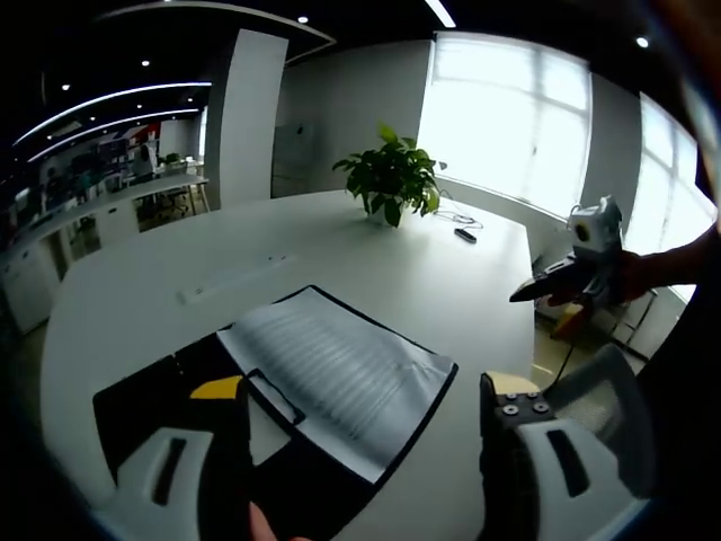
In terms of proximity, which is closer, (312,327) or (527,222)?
(312,327)

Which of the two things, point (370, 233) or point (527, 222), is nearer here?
point (370, 233)

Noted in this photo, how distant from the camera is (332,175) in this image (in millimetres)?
2923

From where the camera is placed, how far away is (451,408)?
0.258 metres

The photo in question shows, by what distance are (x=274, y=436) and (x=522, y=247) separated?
117.8 cm

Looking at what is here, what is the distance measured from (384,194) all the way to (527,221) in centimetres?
183.1

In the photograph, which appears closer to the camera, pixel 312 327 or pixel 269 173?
pixel 312 327

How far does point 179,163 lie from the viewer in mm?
3147

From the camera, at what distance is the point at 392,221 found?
78.7 centimetres

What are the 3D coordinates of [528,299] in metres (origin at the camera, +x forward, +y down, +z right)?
(0.276, 0.041, 0.234)

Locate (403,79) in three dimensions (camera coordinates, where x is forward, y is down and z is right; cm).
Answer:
(198.1, -212.3, 44.6)

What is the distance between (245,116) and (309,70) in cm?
141.2

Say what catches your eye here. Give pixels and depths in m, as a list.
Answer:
- pages (338,372): 0.285 m

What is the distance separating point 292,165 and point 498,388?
368.4cm

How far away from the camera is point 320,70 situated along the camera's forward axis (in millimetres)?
2427

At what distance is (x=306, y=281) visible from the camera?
0.488 meters

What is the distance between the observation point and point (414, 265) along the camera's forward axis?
0.618 metres

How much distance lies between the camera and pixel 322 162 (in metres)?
2.944
